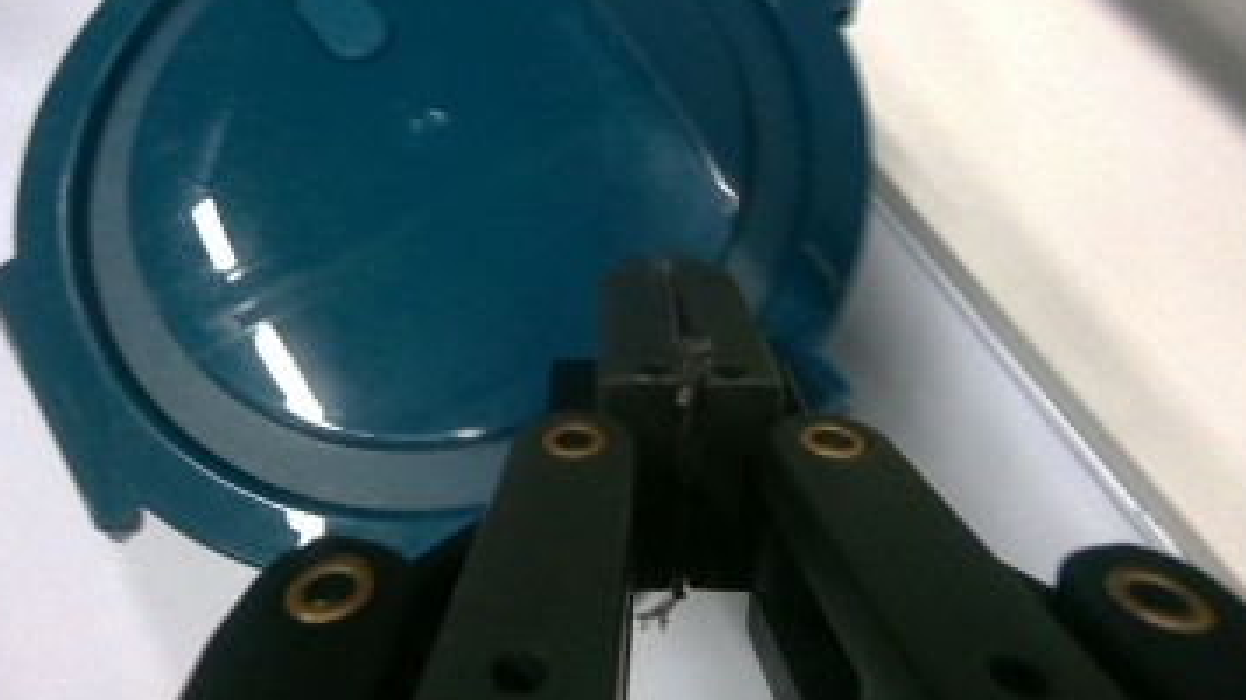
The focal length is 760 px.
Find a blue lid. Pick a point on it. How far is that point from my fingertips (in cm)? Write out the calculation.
Where the fingertips would meet: at (642, 345), depth ≈ 11.2 cm
Blue lid: at (439, 85), depth ≈ 12.9 cm
Ahead = object depth − fingertip depth = 12.9 − 11.2 = 1.7 cm
Right of the fingertips ≈ -3.3 cm
Down from the fingertips ≈ -4.3 cm
Total distance = √(ahead² + right² + down²) = √(1.7² + (-3.3)² + (-4.3)²) = 5.7 cm
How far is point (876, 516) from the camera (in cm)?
6.3
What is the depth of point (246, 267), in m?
0.119
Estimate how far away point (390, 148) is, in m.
0.125
